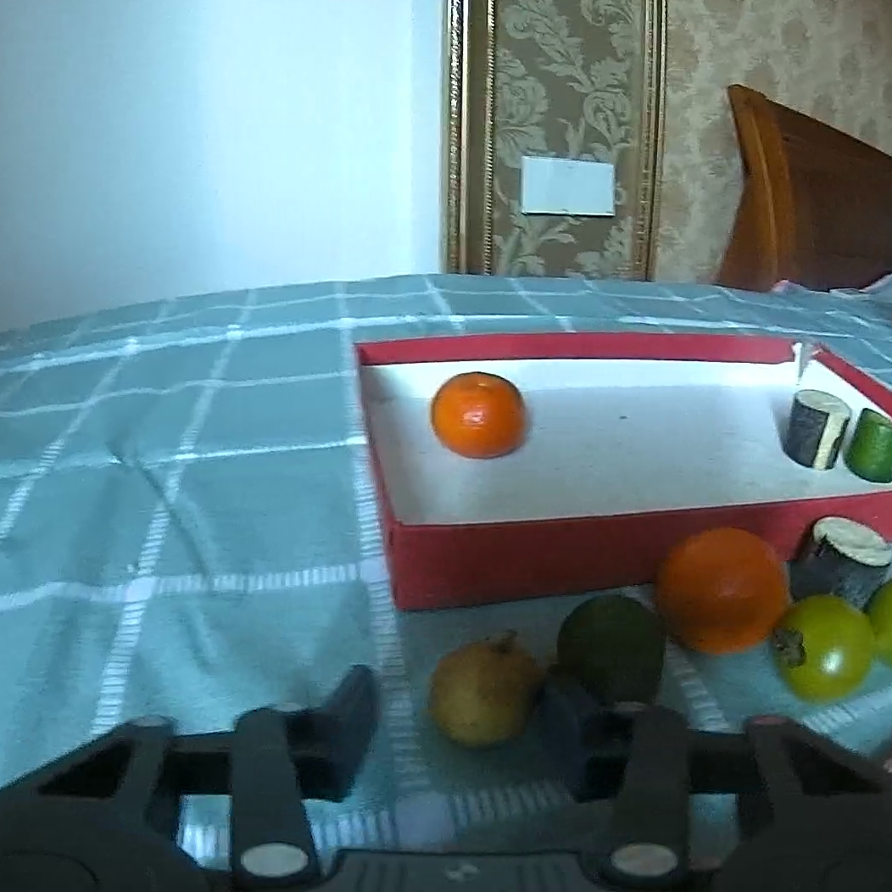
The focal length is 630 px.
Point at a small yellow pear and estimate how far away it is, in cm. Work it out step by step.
Pixel: (482, 694)
Endpoints: (473, 642), (501, 743)
Apparent span = sqrt((501 - 473)^2 + (743 - 642)^2) = 105 px
Real span: about 2.8 cm
Depth = focal length * real span / apparent span = 630 * 2.8 / 105 = 16.8 cm
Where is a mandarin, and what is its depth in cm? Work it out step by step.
Pixel: (478, 414)
Endpoints: (429, 415), (526, 415)
Apparent span = 526 - 429 = 97 px
Real span: about 4.6 cm
Depth = focal length * real span / apparent span = 630 * 4.6 / 97 = 29.9 cm
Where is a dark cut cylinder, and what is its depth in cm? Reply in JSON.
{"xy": [813, 431], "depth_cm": 29.7}
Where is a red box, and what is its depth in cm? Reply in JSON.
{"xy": [478, 566], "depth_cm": 20.2}
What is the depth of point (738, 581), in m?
0.179
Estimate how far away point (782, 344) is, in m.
0.396
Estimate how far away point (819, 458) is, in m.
0.303
